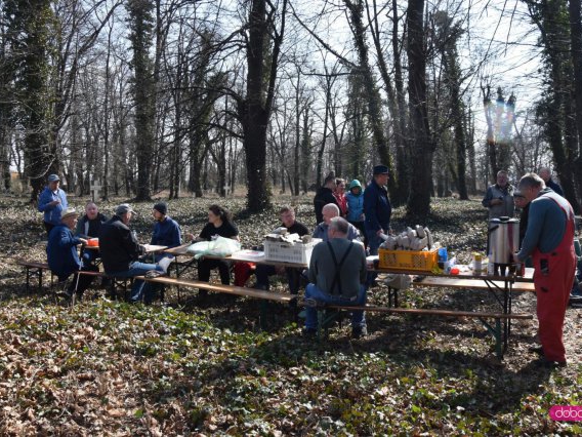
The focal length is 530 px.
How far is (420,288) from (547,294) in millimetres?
3631

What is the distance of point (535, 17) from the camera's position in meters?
9.49

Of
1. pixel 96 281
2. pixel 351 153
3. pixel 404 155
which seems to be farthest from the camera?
pixel 351 153

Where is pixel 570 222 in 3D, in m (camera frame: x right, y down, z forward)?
(2.80, 0.04, 5.28)

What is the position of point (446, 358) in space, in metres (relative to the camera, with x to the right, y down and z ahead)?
(1.71, 1.54, 5.79)

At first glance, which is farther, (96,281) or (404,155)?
(404,155)

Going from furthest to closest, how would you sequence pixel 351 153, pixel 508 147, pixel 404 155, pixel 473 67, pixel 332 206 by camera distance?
pixel 508 147, pixel 351 153, pixel 404 155, pixel 473 67, pixel 332 206

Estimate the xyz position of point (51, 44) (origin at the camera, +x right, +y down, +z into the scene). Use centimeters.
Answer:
(-852, -619, 1873)

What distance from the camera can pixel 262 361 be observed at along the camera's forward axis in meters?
5.34

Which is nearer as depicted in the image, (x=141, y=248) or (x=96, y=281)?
(x=141, y=248)

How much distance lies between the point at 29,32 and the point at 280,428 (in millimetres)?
18123

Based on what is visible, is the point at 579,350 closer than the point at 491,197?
Yes

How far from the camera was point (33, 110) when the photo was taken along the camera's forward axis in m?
17.3

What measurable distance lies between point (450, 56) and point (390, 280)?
39.0ft

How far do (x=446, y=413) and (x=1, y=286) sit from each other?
8.26 meters

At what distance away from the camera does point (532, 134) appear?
34.5 meters

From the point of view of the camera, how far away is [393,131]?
18234 mm

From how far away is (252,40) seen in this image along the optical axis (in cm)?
1666

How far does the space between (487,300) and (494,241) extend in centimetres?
278

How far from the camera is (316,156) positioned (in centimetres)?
5569

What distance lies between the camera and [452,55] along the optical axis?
16281mm

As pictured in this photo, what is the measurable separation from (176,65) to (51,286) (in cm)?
596

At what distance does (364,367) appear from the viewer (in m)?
5.17
